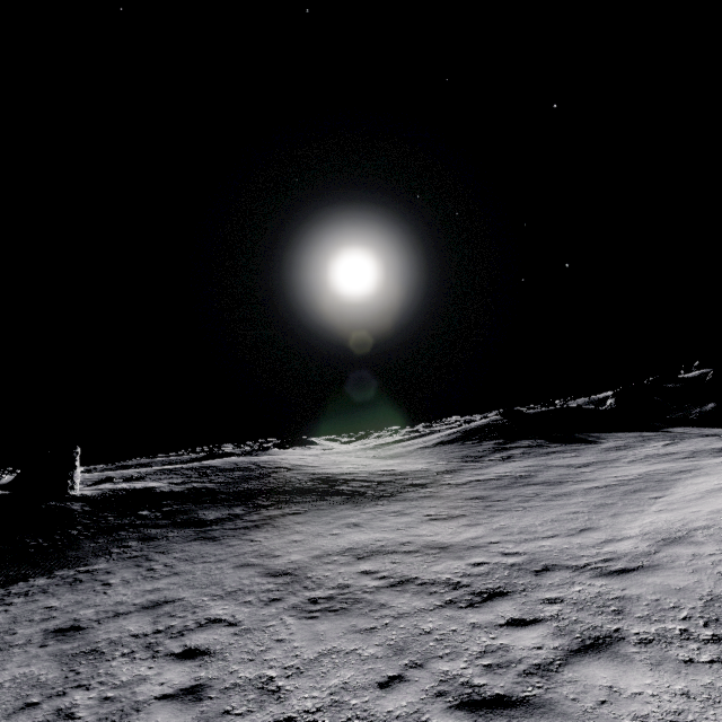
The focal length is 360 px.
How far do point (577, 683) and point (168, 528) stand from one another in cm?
1619

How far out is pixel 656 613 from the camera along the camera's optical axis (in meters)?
5.29

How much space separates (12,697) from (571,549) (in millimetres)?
10905

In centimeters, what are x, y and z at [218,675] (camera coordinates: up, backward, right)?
(-501, -576, -228)

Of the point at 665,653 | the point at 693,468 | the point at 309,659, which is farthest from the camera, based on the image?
the point at 693,468

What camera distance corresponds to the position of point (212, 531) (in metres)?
14.7

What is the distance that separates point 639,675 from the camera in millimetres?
4191

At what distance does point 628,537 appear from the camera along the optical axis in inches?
326

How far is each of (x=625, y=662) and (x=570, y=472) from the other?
1418 cm

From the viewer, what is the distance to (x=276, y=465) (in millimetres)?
27953

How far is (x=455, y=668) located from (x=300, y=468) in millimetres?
22228

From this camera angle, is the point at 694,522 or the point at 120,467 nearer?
the point at 694,522

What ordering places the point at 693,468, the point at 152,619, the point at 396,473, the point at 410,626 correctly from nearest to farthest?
1. the point at 410,626
2. the point at 152,619
3. the point at 693,468
4. the point at 396,473

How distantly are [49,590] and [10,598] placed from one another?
104 centimetres

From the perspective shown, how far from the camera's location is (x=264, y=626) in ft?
23.3

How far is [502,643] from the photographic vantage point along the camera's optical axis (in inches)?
212

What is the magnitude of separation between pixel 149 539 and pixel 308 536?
7142 mm

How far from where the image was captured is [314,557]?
1051 cm

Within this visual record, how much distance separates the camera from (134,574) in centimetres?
1116

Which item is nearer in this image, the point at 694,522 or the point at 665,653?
the point at 665,653

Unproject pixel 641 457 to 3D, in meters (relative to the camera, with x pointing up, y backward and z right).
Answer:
(-4.68, -17.52, 13.60)

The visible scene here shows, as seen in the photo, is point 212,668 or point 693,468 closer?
point 212,668

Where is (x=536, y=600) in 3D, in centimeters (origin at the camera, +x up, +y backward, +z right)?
(-427, -644, 313)
